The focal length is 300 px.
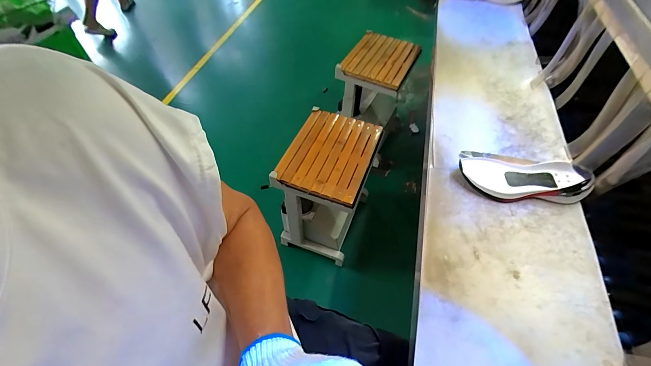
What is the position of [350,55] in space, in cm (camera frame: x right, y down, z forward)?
(10.8, -55.5, 131.2)

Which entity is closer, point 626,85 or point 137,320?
point 137,320

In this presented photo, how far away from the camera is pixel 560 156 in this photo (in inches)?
26.91

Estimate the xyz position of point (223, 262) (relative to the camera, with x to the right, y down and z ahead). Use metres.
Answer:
(-0.126, 0.098, 0.370)

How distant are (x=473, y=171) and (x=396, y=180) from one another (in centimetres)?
98.7

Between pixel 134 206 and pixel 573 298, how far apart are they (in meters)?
0.631

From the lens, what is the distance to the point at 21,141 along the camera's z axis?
0.534 feet

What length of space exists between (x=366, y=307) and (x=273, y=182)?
2.151ft

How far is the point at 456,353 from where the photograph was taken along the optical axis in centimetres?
45.1

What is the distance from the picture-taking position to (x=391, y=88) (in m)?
1.268

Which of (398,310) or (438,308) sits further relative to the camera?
(398,310)

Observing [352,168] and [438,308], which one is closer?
[438,308]

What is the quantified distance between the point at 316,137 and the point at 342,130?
0.097 m

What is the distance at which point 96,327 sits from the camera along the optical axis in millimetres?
184

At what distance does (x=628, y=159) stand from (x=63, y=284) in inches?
30.41

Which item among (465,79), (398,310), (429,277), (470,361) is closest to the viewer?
(470,361)

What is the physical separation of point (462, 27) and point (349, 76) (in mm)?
461

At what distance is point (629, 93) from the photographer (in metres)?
0.552

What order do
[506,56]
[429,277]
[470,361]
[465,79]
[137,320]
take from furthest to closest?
[506,56] → [465,79] → [429,277] → [470,361] → [137,320]

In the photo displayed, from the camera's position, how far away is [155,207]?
9.17 inches

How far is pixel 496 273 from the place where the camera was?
52.4cm

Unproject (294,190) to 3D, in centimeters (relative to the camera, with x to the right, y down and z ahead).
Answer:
(-9.8, 2.3, 95.3)

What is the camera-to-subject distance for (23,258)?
157 mm
